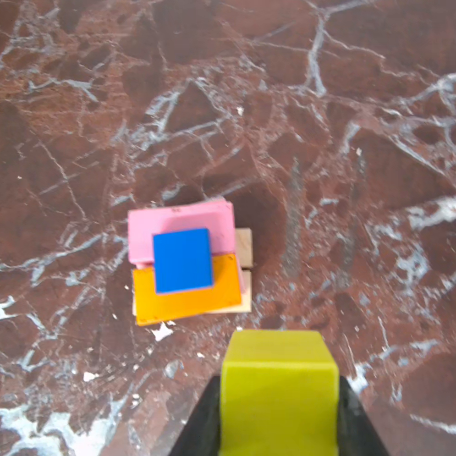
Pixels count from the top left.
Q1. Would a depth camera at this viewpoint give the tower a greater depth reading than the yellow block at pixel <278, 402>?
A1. Yes.

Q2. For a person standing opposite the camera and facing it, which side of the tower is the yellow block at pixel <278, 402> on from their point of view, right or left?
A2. Left.

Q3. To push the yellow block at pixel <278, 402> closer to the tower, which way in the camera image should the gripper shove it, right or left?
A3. Left.

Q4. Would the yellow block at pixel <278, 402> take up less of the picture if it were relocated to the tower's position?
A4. Yes.

